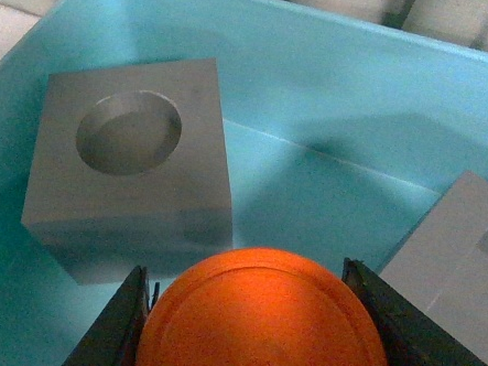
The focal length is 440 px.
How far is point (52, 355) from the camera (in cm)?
22.7
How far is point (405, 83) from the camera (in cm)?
22.6
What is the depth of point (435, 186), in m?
0.27
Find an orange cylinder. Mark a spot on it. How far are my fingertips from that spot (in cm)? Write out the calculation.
Where the fingertips would meet: pixel (226, 273), depth ≈ 10.0 cm
Orange cylinder: pixel (264, 346), depth ≈ 8.1 cm
Ahead = object depth - fingertip depth = 8.1 - 10.0 = -1.9 cm
Right of the fingertips ≈ 0.6 cm
Down from the fingertips ≈ 0.9 cm
Straight-line distance = √(ahead² + right² + down²) = √((-1.9)² + 0.6² + 0.9²) = 2.2 cm
